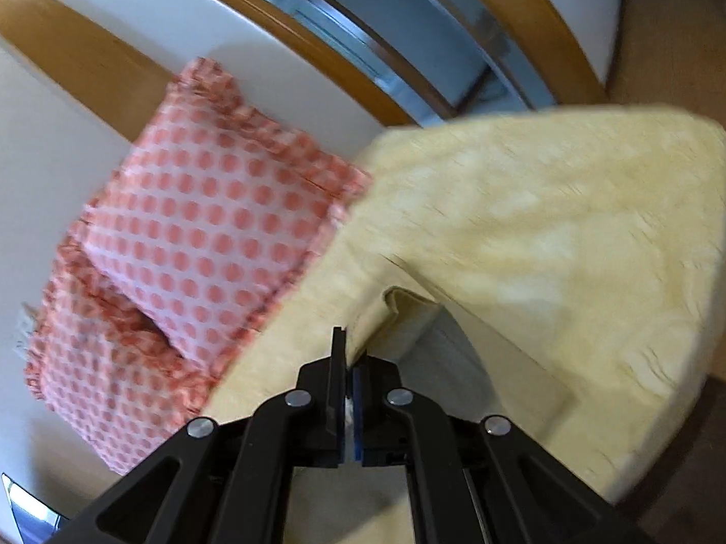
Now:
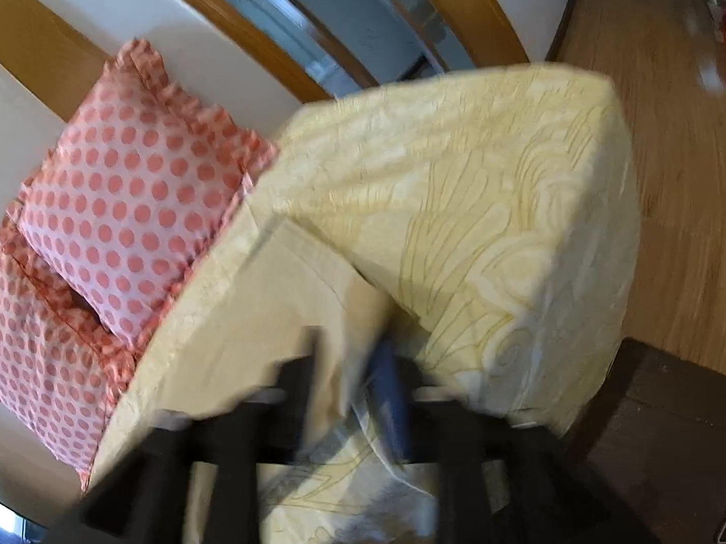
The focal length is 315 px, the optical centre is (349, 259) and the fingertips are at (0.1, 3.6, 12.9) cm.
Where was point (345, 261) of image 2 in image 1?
[492, 329]
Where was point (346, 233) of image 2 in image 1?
[484, 293]
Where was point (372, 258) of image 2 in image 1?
[522, 328]
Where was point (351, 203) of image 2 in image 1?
[483, 256]
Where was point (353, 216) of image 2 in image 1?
[489, 273]
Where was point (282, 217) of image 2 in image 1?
[393, 261]
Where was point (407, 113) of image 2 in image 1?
[527, 153]
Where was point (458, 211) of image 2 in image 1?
[612, 283]
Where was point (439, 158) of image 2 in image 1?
[580, 214]
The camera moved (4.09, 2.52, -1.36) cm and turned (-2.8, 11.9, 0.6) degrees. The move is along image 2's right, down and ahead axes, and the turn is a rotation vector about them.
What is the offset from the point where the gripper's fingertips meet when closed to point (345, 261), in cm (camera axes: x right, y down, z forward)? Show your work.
Same point in image 1: (492, 329)
Lens distortion: too large to triangulate
Depth by eye ≈ 16.3 cm
Right of the camera = (x - centre x) × depth / focal length = (345 - 349) × 16.3 / 315 = -0.2 cm
Down from the camera = (y - centre y) × depth / focal length = (261 - 259) × 16.3 / 315 = 0.1 cm
From the fingertips = (right, down, depth) - fingertips = (-0.2, 0.1, 16.3) - (0.1, 3.6, 12.9) = (-0.3, -3.5, 3.4) cm
Between the fingers? no
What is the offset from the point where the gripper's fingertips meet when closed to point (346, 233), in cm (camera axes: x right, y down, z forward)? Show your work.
Same point in image 1: (484, 293)
Lens distortion: too large to triangulate
Depth by eye ≈ 18.7 cm
Right of the camera = (x - centre x) × depth / focal length = (346 - 349) × 18.7 / 315 = -0.2 cm
Down from the camera = (y - centre y) × depth / focal length = (233 - 259) × 18.7 / 315 = -1.5 cm
From the fingertips = (right, down, depth) - fingertips = (-0.2, -1.5, 18.7) - (0.1, 3.6, 12.9) = (-0.3, -5.1, 5.8) cm
Between the fingers? no
